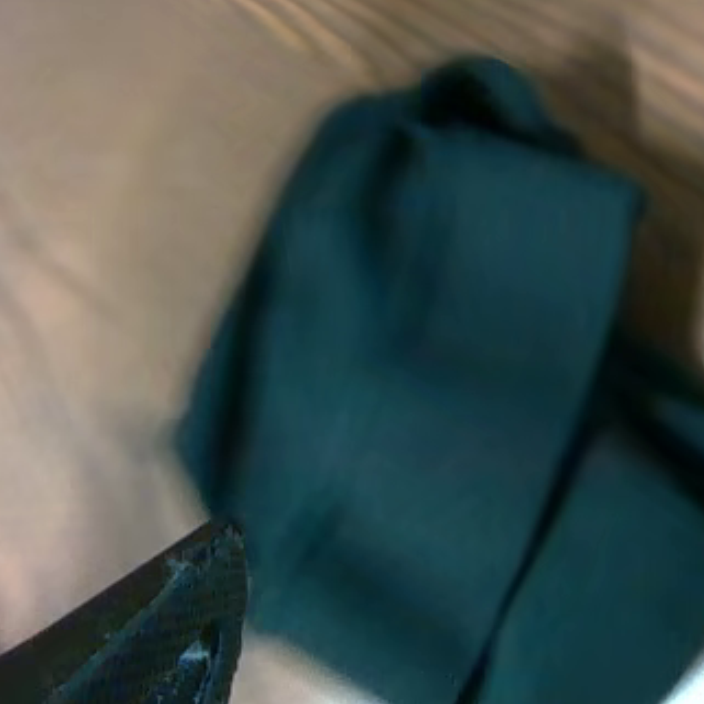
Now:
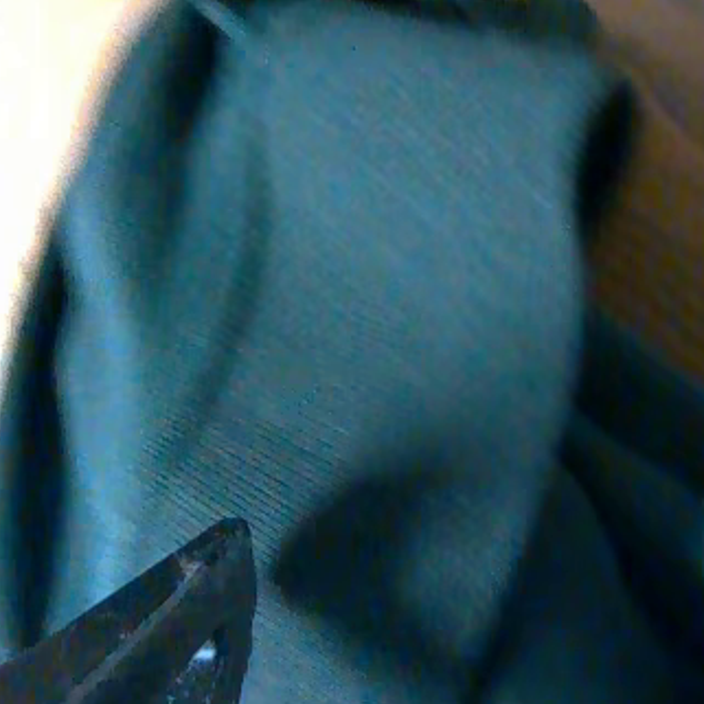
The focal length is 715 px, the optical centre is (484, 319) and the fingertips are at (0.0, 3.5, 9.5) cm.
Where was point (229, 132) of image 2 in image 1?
[415, 192]
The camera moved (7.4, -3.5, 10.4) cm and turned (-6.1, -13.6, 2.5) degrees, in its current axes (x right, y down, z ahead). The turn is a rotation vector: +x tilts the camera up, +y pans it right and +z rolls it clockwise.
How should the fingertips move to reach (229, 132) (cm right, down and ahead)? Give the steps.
In image 1: (415, 192)
Lens distortion: small
Corrected for the turn = (415, 192) rotated by (6.1, 13.6, -2.5) degrees = (579, 110)
Shift in x = 579 - 229 = 350 px
Pixels from centre = 579 - 484 = 95 px
Depth = (focal length * move right - pixels from centre * move ahead) / shift = (715 * 7.4 - 95 * 10.4) / 350 = (5291 - 988) / 350 = 4303 / 350 = 12.3 cm
Right of the camera = (x - centre x) * depth / focal length = (229 - 484) * 12.3 / 715 = -4.4 cm
Down from the camera = (y - centre y) * depth / focal length = (132 - 319) * 12.3 / 715 = -3.2 cm
Offset = (right, down, depth) - fingertips = (-4.4, -3.2, 12.3) - (0.0, 3.5, 9.5) = (-4.4, -6.7, 2.8) cm
If I closed now, would that point be between the fingertips? no
